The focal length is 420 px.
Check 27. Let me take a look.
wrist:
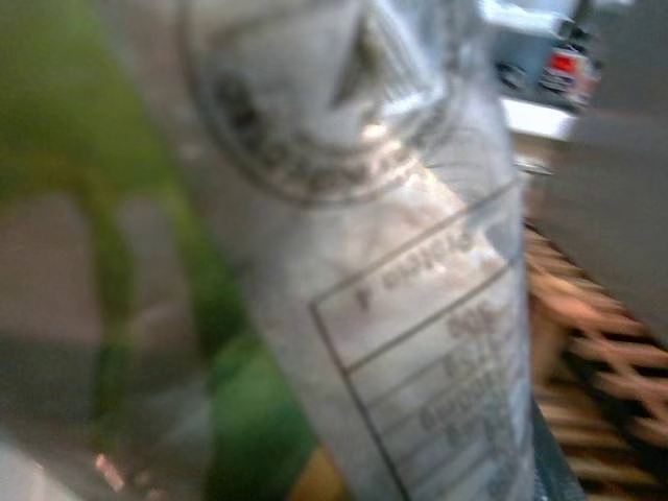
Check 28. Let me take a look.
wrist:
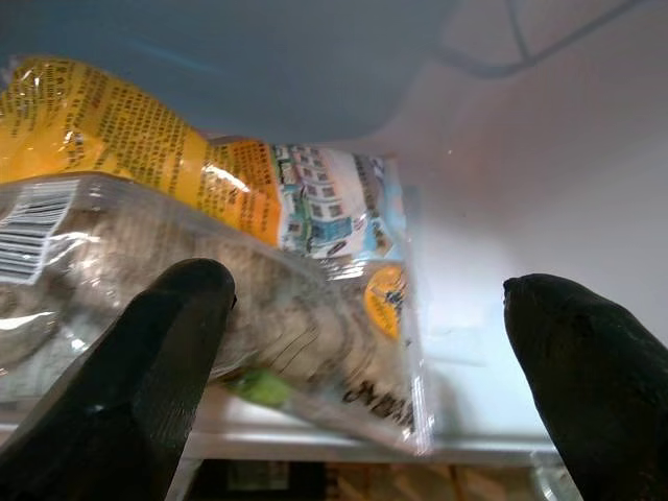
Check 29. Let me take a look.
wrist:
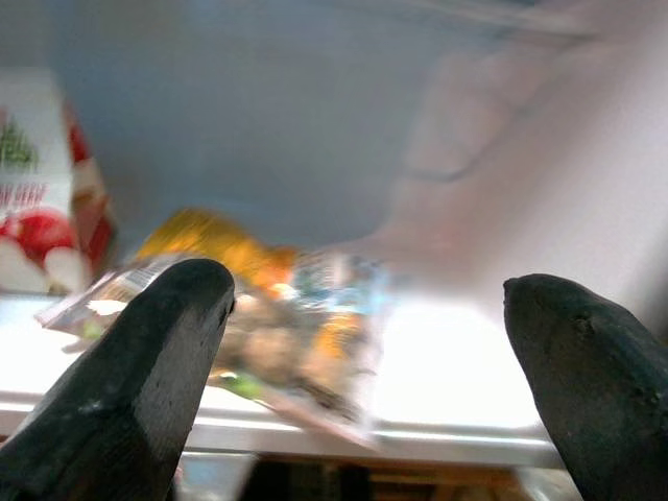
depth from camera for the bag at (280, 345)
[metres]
approx. 0.208m

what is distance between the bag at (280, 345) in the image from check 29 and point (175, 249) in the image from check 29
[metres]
approx. 0.091m

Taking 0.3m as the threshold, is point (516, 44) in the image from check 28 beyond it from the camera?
no

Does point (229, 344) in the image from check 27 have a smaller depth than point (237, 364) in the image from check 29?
yes

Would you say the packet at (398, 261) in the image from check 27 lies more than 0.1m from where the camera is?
no

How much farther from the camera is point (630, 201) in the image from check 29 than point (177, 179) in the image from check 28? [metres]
0.051m

